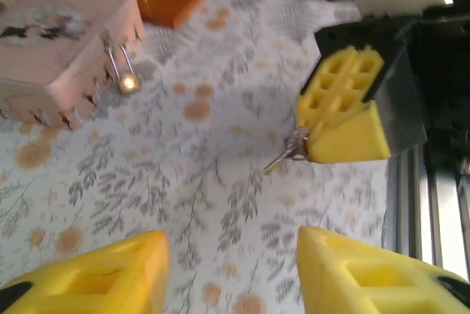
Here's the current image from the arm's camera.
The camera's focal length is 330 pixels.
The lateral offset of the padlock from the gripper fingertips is 14.8 centimeters left.
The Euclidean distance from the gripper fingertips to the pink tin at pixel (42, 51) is 43.0 centimeters.
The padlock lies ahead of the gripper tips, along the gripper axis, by 39.2 centimeters.
